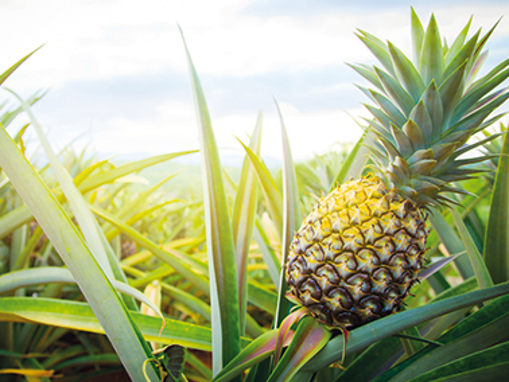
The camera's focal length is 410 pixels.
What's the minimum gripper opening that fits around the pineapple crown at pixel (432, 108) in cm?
About 17.4 cm.
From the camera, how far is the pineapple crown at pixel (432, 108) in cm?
About 37.5 cm.
